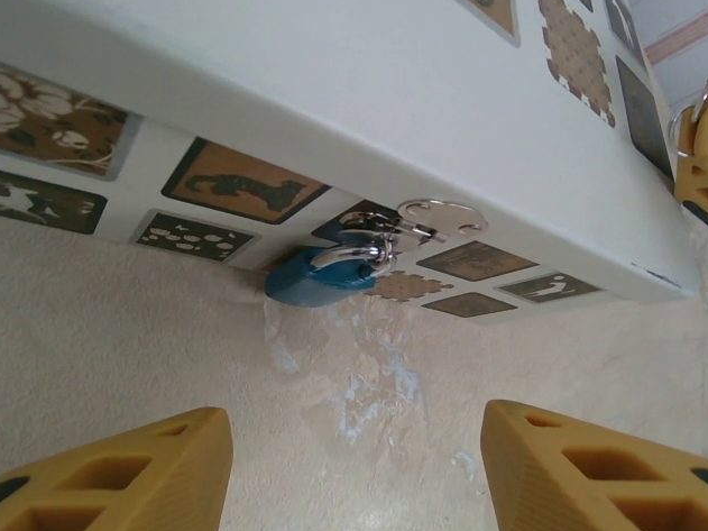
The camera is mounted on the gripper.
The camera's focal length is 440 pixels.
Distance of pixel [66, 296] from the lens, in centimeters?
The range from the camera to pixel [66, 296] is 11.0 cm.

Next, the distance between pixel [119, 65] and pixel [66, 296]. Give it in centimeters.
Measured point to point, pixel [119, 65] and pixel [66, 296] are 7.7 cm apart.

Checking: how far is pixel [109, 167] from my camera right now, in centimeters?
The depth of pixel [109, 167] is 8.4 cm.

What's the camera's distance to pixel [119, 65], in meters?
Pixel [119, 65] lies at roughly 0.056 m from the camera.

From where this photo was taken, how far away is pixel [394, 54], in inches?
The range from the camera to pixel [394, 54] is 3.1 in.

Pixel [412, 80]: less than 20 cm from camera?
Yes

